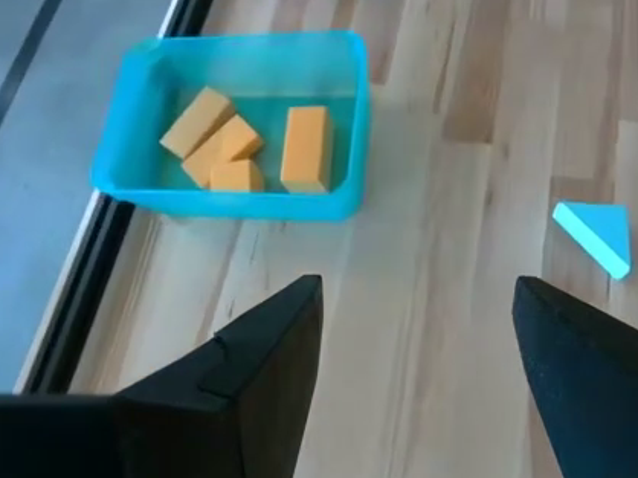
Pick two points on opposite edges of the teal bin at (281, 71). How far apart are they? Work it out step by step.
Real span ≈ 13.4 cm
Edges: (230, 37), (230, 216)
Apparent span = 216 − 37 = 179 px
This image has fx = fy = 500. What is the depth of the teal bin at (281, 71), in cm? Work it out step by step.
Distance = focal length × real span ÷ apparent span = 500 × 13.4 ÷ 179 = 37.4 cm
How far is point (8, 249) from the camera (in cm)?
142.7
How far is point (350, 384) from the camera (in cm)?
32.8
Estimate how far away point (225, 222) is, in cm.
38.3
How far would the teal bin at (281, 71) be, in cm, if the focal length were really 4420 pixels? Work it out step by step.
Distance = focal length × real span ÷ apparent span = 4420 × 13.4 ÷ 179 = 330.9 cm
